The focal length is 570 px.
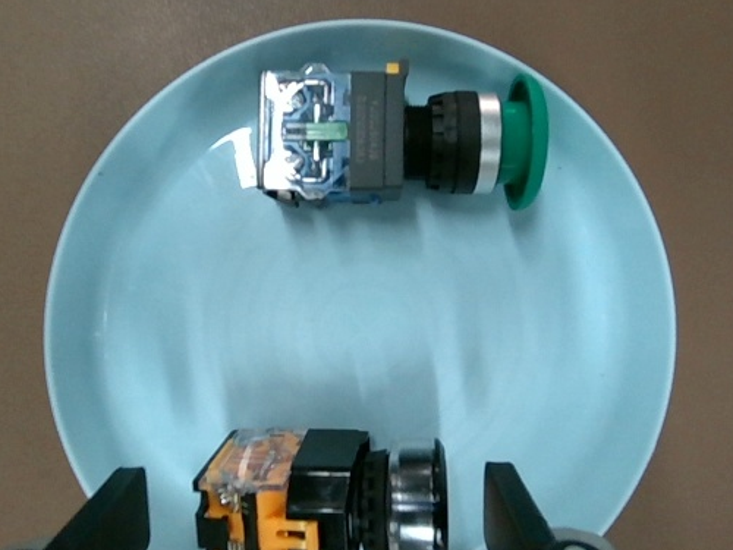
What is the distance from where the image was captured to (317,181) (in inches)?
6.04

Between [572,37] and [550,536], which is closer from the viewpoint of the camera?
[550,536]

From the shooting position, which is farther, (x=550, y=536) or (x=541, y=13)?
(x=541, y=13)

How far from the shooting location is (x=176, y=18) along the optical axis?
178 mm

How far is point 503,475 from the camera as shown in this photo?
14.2cm

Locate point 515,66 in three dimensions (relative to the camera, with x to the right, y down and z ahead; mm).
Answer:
(43, -60, 163)

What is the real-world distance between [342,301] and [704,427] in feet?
0.42

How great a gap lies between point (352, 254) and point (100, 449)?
0.10 metres

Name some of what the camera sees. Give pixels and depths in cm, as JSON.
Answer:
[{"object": "blue plate", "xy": [175, 343], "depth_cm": 17.9}]

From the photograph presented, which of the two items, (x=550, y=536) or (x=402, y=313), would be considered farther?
(x=402, y=313)

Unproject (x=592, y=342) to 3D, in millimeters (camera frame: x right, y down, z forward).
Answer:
(73, 22, 184)

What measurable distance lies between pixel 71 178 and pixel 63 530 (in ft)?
0.35

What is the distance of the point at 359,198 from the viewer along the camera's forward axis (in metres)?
0.16

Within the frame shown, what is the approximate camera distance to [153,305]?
178 millimetres

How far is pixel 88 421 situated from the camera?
0.17 metres

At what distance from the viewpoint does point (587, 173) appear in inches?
6.83

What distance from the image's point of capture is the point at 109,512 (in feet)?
0.42

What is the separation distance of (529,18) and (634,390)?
0.405 ft
